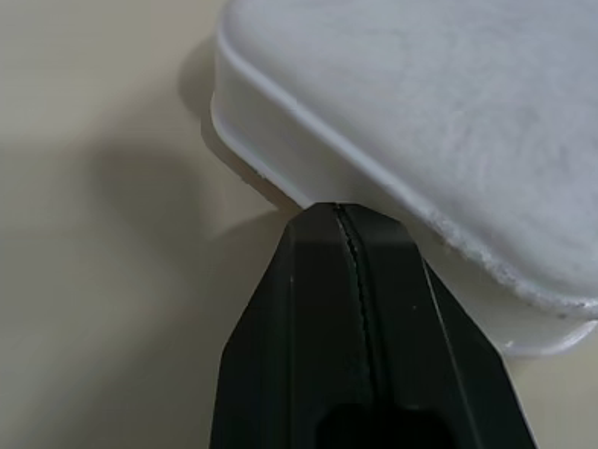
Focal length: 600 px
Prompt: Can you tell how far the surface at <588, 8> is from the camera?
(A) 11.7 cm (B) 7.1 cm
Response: A

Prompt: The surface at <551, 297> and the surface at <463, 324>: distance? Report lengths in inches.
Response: 0.9 in

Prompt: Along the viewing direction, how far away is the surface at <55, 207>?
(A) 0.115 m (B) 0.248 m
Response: A

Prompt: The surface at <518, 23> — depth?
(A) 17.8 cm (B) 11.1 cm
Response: B

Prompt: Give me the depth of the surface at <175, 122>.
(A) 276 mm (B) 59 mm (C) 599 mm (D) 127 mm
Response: D

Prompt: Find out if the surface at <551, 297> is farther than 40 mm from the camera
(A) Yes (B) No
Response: A

